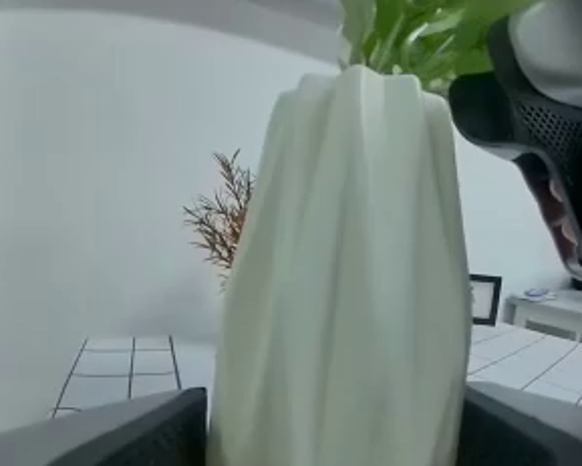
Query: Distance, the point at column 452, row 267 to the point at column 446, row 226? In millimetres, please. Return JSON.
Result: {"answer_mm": 9}
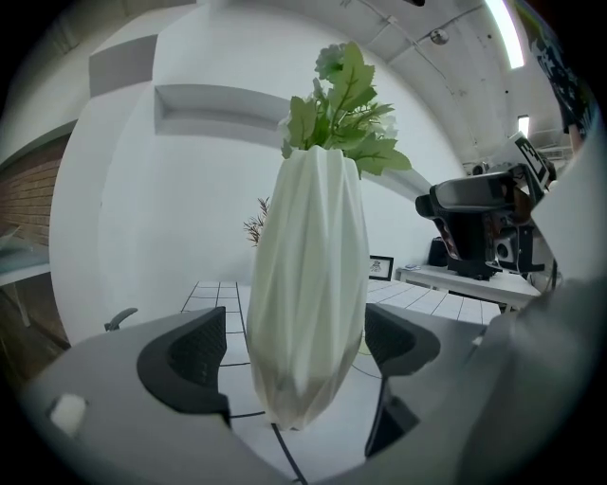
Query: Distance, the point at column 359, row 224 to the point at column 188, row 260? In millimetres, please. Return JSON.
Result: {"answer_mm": 646}
